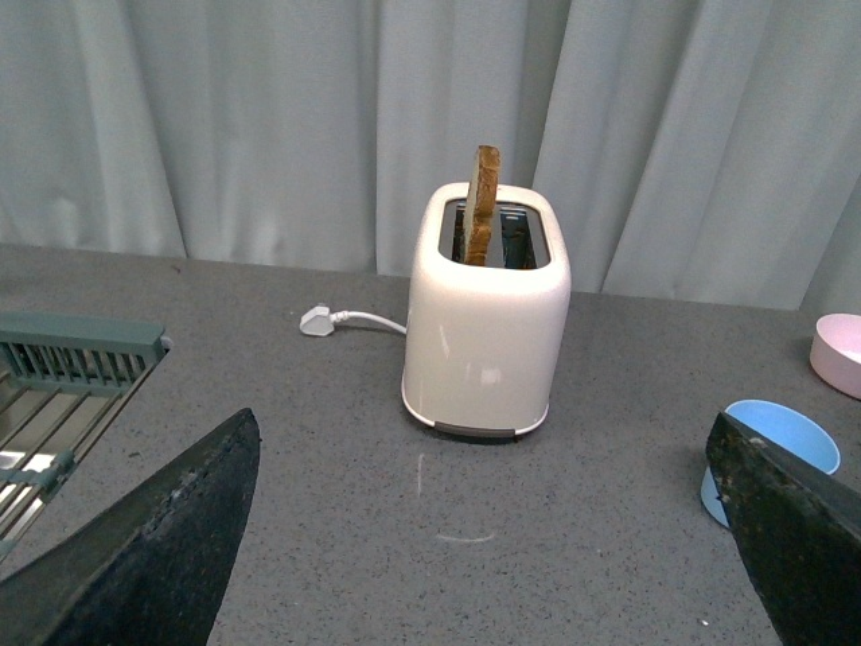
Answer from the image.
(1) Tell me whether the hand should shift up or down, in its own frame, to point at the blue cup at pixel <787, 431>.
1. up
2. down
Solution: 2
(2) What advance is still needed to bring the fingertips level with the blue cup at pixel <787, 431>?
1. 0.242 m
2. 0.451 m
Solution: 1
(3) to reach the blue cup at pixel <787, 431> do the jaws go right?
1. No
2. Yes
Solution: 2
